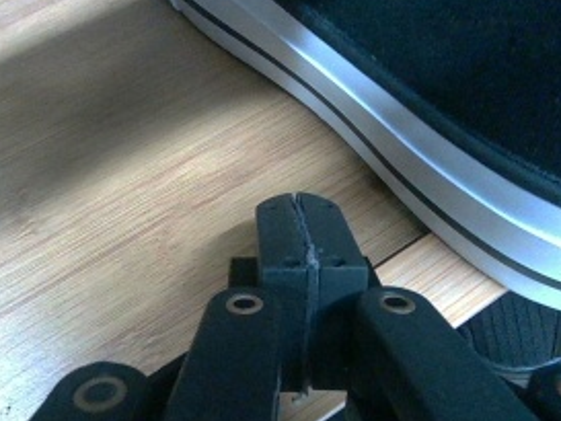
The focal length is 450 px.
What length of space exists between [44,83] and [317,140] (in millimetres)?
100

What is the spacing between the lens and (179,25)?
0.534ft

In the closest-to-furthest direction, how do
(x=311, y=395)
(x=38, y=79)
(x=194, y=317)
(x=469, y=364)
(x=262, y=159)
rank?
(x=469, y=364) → (x=311, y=395) → (x=194, y=317) → (x=262, y=159) → (x=38, y=79)

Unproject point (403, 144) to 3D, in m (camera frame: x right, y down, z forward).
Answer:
(0.030, -0.016, 0.111)

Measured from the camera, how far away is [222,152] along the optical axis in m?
0.133

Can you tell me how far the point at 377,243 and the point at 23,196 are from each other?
104 mm

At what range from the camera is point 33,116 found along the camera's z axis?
0.146 metres

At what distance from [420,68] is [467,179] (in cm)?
2.9

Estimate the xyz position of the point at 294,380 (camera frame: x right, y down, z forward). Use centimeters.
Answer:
(0.3, 3.1, 8.2)

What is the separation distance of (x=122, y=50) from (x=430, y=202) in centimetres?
11.9

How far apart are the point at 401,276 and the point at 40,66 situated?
144 millimetres

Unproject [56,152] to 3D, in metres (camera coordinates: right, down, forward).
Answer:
(-0.071, -0.018, 0.137)

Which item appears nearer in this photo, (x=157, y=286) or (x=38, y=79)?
(x=157, y=286)

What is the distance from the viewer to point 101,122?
14.2 centimetres

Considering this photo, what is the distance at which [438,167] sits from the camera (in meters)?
0.106

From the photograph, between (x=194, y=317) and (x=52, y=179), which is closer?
(x=194, y=317)

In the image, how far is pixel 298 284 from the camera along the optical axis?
78mm

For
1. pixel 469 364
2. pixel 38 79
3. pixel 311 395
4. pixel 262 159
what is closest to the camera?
pixel 469 364

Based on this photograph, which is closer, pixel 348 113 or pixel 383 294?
pixel 383 294

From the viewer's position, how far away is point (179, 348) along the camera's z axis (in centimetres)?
10.4

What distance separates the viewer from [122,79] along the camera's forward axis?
0.151m

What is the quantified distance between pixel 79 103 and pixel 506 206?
131mm

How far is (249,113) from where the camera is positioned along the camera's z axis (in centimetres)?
13.9
